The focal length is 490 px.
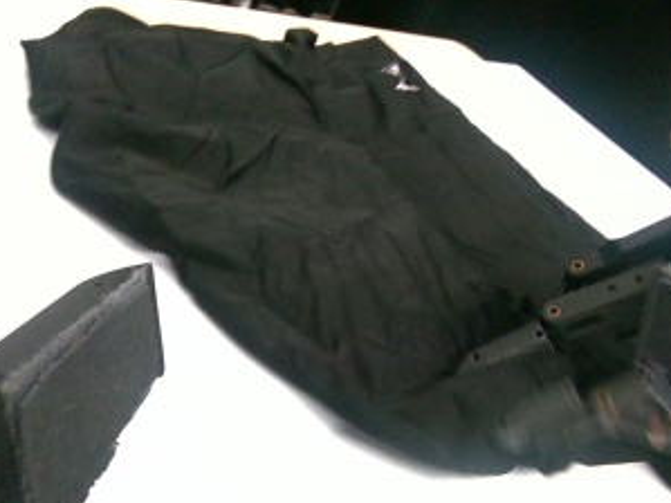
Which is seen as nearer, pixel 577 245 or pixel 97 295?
pixel 97 295

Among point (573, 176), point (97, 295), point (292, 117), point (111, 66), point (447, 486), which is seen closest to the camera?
point (97, 295)

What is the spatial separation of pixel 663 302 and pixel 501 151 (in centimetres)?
35.1

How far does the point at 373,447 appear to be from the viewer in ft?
0.607

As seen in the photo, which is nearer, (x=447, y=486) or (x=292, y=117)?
(x=447, y=486)

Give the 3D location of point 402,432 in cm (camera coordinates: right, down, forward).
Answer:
(2.6, 7.0, 18.8)

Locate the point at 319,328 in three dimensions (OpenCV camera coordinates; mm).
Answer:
(-7, 34, 214)

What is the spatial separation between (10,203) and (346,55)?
0.285 m

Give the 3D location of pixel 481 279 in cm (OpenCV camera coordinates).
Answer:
(8.2, 1.6, 27.1)

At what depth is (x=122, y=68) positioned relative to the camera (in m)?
0.276

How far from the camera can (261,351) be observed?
0.643 ft

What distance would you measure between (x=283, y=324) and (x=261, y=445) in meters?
0.052

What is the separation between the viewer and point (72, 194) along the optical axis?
0.702 feet

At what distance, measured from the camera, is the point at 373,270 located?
9.83 inches

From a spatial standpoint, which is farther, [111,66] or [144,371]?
[111,66]

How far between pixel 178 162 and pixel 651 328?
219mm

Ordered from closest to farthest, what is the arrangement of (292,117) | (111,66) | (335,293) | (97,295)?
1. (97,295)
2. (335,293)
3. (111,66)
4. (292,117)

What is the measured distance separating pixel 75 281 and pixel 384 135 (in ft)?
0.737

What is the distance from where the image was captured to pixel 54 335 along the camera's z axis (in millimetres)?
63

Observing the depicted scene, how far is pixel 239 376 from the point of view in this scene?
18.6 centimetres

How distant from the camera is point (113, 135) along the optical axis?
0.754 ft

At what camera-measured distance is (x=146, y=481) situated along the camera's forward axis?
5.93 inches

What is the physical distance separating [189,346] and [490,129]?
0.367m
